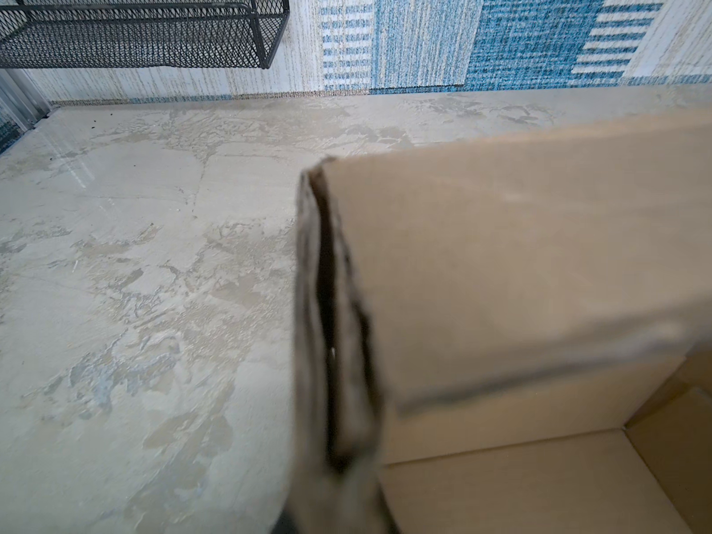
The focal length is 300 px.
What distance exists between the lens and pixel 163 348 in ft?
0.625

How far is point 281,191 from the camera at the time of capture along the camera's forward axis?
280mm

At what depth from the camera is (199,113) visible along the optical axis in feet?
1.213

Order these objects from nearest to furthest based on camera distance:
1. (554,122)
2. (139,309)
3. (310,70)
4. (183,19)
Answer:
(139,309) → (183,19) → (554,122) → (310,70)

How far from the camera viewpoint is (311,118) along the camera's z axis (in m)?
0.359

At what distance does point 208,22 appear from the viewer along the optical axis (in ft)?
0.758

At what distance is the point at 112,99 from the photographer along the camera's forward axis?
402 millimetres

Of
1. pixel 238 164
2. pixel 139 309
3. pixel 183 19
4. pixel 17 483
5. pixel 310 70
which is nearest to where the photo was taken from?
pixel 17 483

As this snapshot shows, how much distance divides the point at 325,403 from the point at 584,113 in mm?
436

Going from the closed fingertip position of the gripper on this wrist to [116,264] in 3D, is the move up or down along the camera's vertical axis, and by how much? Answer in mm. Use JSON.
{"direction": "up", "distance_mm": 50}

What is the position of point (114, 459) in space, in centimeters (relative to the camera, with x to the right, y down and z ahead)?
(-13.1, 9.8, 15.5)

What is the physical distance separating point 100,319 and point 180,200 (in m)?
0.120

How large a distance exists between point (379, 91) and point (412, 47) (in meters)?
0.063

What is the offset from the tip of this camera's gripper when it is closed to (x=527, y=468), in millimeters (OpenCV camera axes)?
(92, 45, 62)

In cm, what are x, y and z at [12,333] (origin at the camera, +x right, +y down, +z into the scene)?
(-24.2, 4.4, 19.4)

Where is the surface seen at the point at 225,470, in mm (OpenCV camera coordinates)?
(-69, 99, 154)

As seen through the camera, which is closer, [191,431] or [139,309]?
[191,431]

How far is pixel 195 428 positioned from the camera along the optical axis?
0.540 feet

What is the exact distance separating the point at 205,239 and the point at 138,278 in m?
0.057

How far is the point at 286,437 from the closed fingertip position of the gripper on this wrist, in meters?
0.085

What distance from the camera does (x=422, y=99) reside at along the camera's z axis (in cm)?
38.3

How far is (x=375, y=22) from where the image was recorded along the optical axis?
1.212ft

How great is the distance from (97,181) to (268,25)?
0.778ft

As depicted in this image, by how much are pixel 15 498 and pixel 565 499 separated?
27.4 centimetres

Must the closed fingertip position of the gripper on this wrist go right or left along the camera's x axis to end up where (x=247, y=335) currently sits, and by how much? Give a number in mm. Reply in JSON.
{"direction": "left", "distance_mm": 65}

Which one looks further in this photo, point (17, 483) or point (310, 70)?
point (310, 70)

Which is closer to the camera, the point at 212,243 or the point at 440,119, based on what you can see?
the point at 212,243
